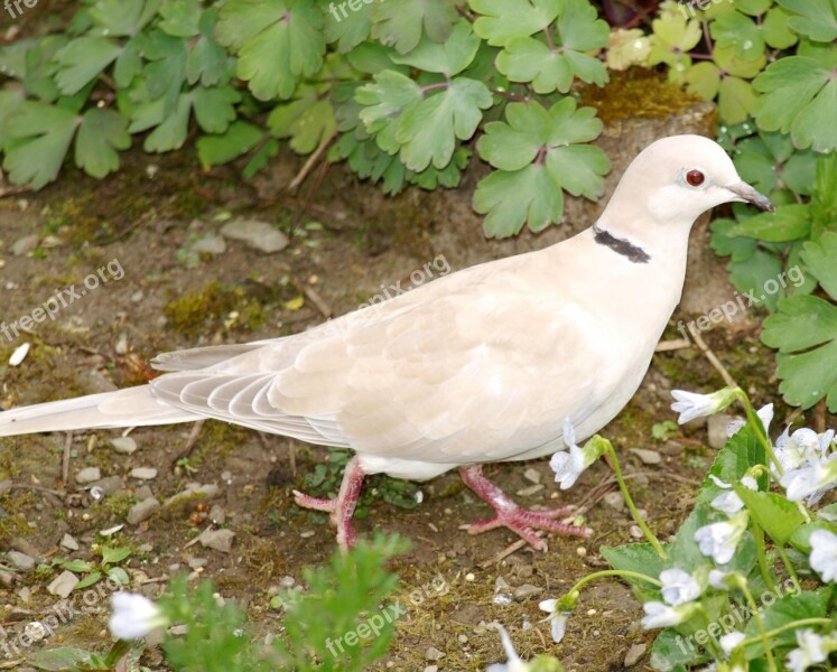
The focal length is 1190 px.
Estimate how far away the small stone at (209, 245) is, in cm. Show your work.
Edges: (192, 244), (226, 247)
True span ≈ 15.1 cm
Span in pixels = √((226 - 192)² + (247 - 244)²) = 34 px
Distance from the camera = focal length · true span / span in pixels = 1190 · 15.1 / 34 = 528.5 cm
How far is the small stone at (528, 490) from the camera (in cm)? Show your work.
Edges: (517, 495), (543, 485)
True span ≈ 10.4 cm
Span in pixels = √((543 - 517)² + (495 - 485)²) = 28 px
Distance from the camera = focal length · true span / span in pixels = 1190 · 10.4 / 28 = 442.0 cm
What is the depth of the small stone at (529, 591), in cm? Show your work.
Edges: (512, 597), (542, 589)
True span ≈ 9.9 cm
Span in pixels = √((542 - 512)² + (597 - 589)²) = 31 px
Distance from the camera = focal length · true span / span in pixels = 1190 · 9.9 / 31 = 380.0 cm
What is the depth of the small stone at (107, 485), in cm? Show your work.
Edges: (91, 487), (123, 483)
True span ≈ 11.6 cm
Span in pixels = √((123 - 91)² + (487 - 483)²) = 32 px
Distance from the camera = focal length · true span / span in pixels = 1190 · 11.6 / 32 = 431.4 cm
